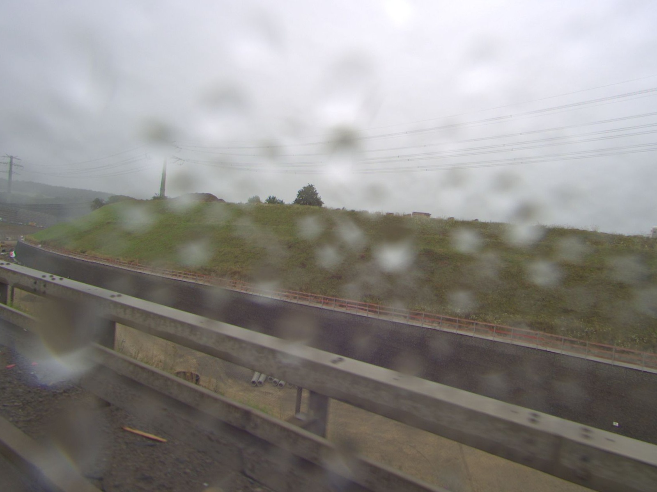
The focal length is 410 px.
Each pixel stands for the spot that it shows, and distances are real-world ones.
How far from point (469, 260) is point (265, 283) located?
29.1 meters

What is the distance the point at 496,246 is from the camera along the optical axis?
1980 inches

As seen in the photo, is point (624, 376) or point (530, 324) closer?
point (624, 376)

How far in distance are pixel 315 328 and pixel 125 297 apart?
46.9 meters

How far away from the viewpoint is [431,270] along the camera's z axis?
163ft

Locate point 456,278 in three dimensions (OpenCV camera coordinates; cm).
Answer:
(1519, 365, 4695)

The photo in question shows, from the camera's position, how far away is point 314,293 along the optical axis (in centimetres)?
4871

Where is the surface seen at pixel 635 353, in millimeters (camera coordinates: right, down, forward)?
(25025, 8409, 31475)

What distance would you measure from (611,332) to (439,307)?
616 inches

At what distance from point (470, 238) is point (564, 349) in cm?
2367

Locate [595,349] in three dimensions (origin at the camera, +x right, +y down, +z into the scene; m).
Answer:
(21.16, 7.90, 30.80)

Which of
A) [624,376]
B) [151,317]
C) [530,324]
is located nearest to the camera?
[624,376]

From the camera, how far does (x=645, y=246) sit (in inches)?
1777

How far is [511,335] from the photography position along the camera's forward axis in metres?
37.2

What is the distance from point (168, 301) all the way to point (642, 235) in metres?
68.2

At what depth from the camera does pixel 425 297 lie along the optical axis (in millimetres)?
45470

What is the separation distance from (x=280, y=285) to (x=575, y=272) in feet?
120

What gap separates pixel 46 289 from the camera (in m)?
3.56

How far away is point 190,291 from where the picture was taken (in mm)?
64556

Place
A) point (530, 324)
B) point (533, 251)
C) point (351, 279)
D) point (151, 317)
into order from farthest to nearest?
point (151, 317)
point (351, 279)
point (533, 251)
point (530, 324)

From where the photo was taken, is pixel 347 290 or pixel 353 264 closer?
pixel 347 290

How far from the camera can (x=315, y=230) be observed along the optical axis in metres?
70.6

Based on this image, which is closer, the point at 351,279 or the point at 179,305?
the point at 351,279
